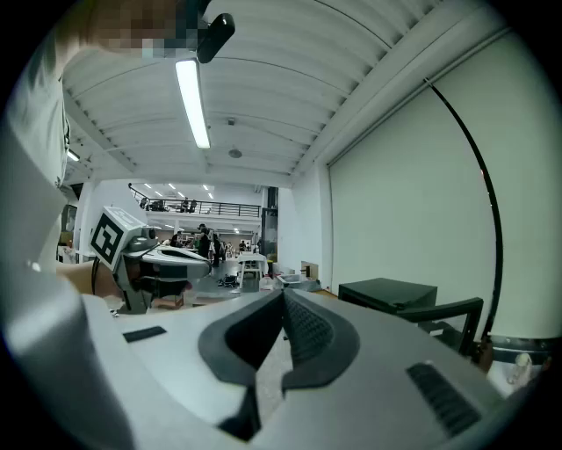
Prompt: If I'm looking through this camera, how far away is the spot at pixel (178, 277) (mm)?
Response: 157

Prompt: The spot at pixel (382, 293) is less than 300 millimetres from camera, true? Write 1 for yes and 0 for no.
Response: 0

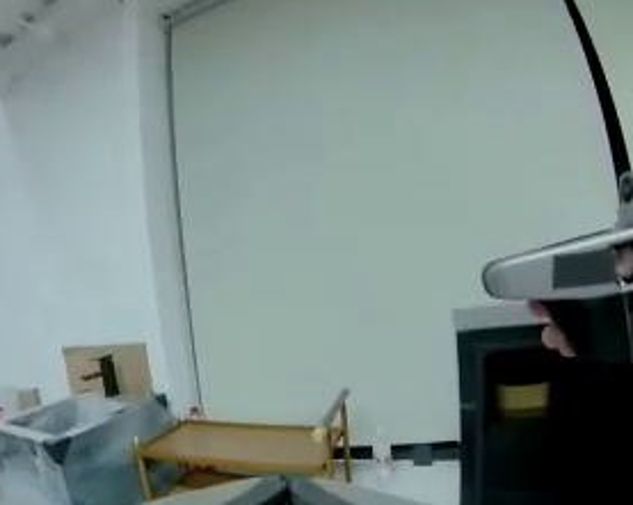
Prompt: If I'm looking through this camera, how far away is the spot at pixel (353, 97) (mm)?
Response: 1355

Prompt: The spot at pixel (87, 190) is less than 750 millimetres from camera, true? Write 1 for yes and 0 for no.
Response: 0

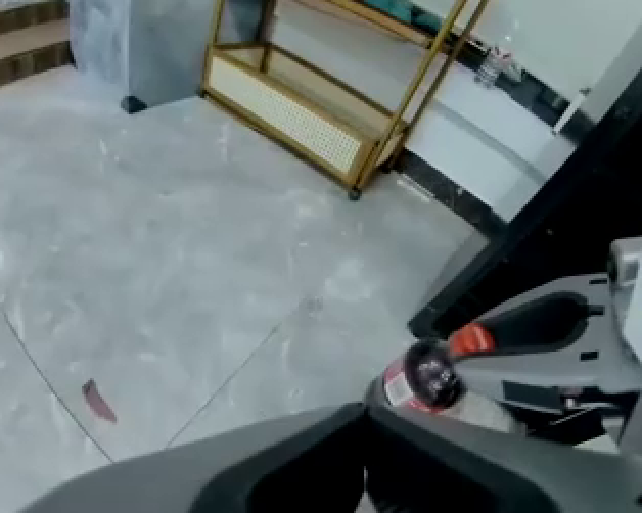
Prompt: If I'm looking through this camera, how far away is the spot at pixel (268, 252) (mm)?
Response: 682

Prompt: The spot at pixel (424, 70) is less than 1100 millimetres from camera, true? Write 1 for yes and 0 for no.
Response: 1

